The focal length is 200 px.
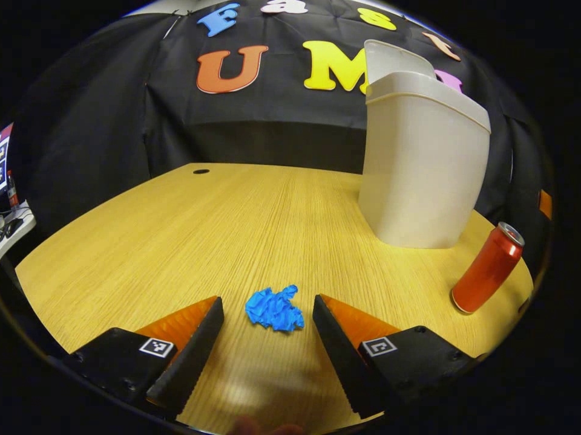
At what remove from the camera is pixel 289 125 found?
1.862 feet

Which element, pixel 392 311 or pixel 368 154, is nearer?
pixel 392 311

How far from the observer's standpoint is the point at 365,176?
1.074ft

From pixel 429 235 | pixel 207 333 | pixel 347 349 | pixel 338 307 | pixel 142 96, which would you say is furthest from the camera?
pixel 142 96

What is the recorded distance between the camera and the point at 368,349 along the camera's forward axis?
0.063 m

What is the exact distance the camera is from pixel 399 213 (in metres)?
0.236

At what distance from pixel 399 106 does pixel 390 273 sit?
0.756 ft

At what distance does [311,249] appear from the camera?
0.775ft

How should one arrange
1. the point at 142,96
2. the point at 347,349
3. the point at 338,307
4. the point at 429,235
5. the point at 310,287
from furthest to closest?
the point at 142,96, the point at 429,235, the point at 310,287, the point at 338,307, the point at 347,349

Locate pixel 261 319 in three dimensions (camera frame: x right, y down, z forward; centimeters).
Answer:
(-2.1, 9.3, 13.4)

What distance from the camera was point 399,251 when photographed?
0.242 meters

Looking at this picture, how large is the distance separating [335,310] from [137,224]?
314mm

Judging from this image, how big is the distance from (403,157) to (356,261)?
160 mm

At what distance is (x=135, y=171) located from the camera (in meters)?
0.575

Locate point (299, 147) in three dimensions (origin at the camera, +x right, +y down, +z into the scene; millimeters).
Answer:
(33, -262, 603)

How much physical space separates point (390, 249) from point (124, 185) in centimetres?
86.1

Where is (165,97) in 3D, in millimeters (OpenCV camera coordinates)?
(-478, -556, 506)

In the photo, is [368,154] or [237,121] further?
[237,121]

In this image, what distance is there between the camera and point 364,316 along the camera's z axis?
10.6 centimetres

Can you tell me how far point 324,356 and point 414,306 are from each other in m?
0.113

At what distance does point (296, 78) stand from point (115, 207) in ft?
2.231

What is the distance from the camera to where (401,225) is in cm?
23.8
